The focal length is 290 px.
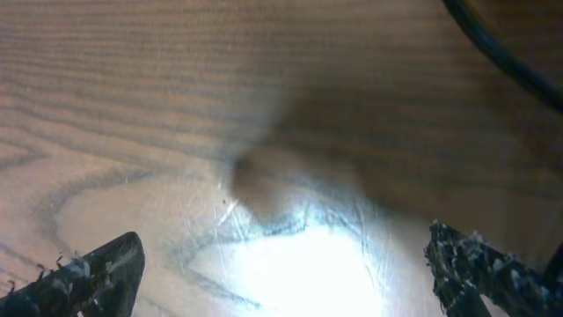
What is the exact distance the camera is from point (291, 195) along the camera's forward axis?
12.3cm

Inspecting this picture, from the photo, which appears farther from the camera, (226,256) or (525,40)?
(226,256)

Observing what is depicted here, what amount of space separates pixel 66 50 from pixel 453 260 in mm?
199

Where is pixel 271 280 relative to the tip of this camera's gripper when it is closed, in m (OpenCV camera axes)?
(-0.003, 0.022, 0.036)

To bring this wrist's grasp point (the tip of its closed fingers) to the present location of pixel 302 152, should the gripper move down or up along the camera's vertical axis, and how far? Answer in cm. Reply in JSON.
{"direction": "up", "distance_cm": 3.7}

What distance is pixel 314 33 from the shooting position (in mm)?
113

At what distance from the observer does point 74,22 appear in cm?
14.9

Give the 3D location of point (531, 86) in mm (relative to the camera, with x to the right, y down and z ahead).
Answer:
(84, -23, 94)

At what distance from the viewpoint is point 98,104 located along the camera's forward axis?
0.493ft

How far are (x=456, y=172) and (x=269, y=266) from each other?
8.6cm

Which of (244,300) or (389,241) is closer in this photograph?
(389,241)

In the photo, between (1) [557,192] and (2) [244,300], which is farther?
(2) [244,300]

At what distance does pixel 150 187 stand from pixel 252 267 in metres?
0.07

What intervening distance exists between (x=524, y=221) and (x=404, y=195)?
0.04m

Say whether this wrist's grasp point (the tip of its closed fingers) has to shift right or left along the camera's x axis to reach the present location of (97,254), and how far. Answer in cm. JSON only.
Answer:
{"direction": "left", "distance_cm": 5.0}

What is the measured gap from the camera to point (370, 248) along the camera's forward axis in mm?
116

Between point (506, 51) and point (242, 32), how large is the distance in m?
0.10

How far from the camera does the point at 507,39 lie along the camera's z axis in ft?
0.31

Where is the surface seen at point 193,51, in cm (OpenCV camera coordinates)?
(-3.9, -4.8, 13.0)

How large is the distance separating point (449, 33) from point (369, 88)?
0.03 metres

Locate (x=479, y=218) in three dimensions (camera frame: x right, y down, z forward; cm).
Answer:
(7.3, 2.2, 10.2)

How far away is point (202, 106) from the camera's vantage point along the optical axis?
0.13 m

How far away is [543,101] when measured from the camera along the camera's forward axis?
93 millimetres

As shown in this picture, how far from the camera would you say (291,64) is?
11.7 cm

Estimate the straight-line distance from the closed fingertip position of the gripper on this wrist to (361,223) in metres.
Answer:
0.04
